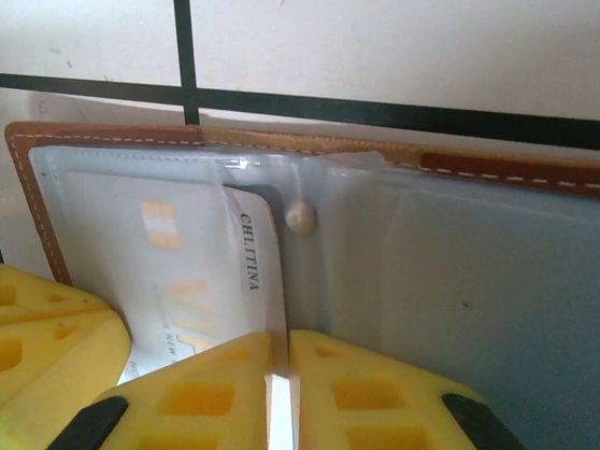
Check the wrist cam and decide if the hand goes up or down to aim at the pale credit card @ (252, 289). Go up.
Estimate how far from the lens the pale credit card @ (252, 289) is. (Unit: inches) Looks like 4 in.
